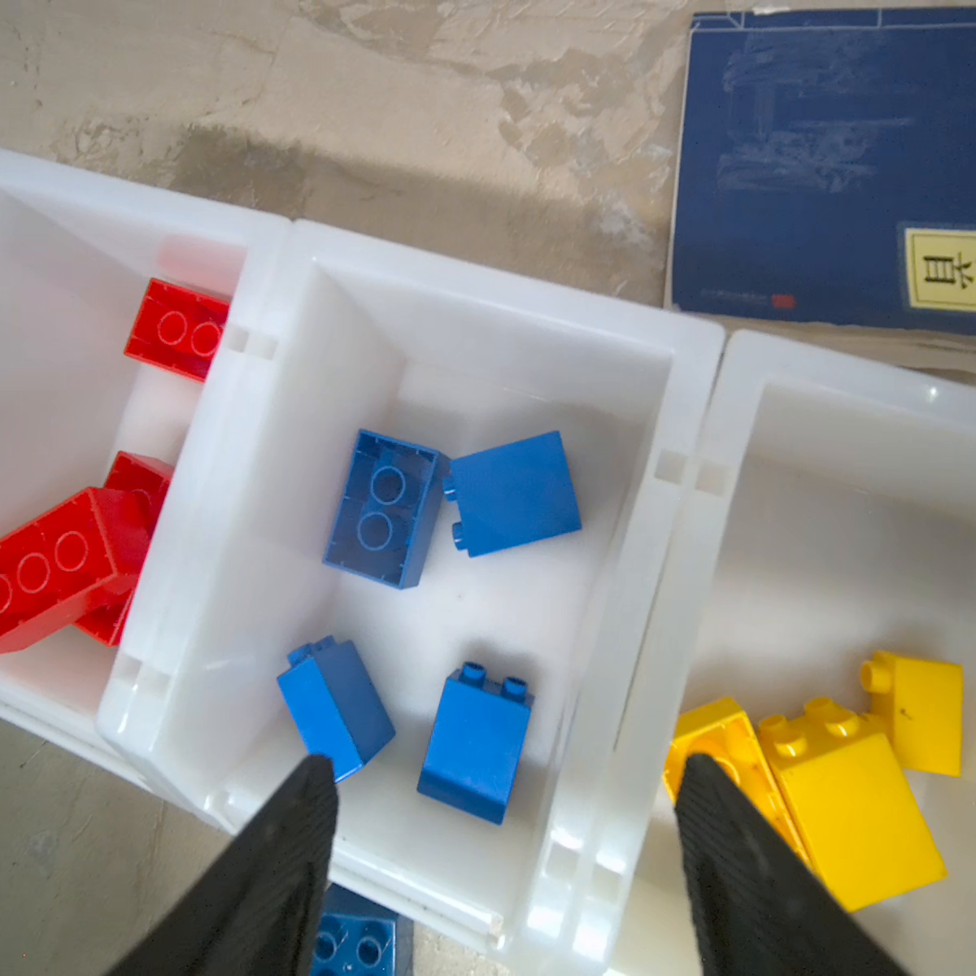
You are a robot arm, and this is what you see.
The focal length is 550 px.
If the square blue brick at (389, 506) stays put and the yellow brick at (866, 838) is nudged so they separate, which way is the yellow brick at (866, 838) nudged, left or right, as the camera sees it?
[A] right
[B] left
A
For someone standing in front of the camera and facing it, is the yellow brick at (866, 838) to their right or left?
[A] left
[B] right
A
